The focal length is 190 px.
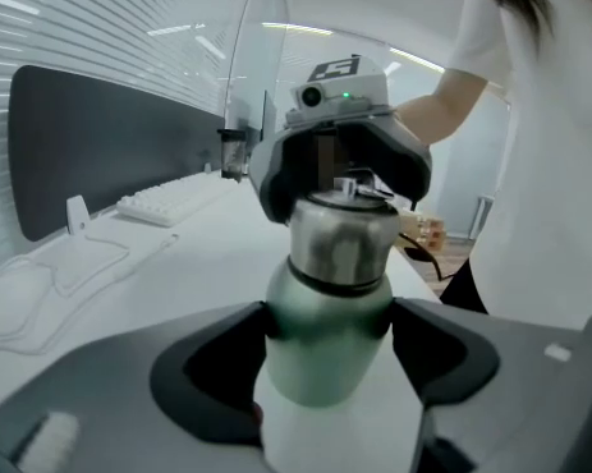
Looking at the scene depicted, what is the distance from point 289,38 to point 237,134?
1.87m

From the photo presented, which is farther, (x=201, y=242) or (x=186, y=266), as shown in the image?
(x=201, y=242)

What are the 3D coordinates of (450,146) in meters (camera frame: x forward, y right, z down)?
(1.752, 1.899, -1.084)

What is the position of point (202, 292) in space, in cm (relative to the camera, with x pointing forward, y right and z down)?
(19.5, -9.8, 5.9)

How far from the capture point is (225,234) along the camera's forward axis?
0.31m

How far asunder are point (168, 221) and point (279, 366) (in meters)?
0.30

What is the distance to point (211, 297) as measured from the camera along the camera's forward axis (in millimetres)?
191

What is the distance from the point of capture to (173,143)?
0.46m

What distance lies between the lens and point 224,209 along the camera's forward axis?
1.377 ft

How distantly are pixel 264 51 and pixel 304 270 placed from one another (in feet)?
5.23

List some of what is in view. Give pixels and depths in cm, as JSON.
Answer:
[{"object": "lid", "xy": [343, 239], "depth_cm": 8.2}]

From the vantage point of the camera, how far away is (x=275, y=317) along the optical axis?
0.345 ft

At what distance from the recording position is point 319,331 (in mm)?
93

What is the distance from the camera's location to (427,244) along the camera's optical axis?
1.71 metres

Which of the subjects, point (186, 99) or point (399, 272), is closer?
point (399, 272)

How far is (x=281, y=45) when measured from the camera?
1373 mm

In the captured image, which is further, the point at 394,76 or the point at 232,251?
the point at 394,76

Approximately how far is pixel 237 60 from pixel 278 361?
1136mm
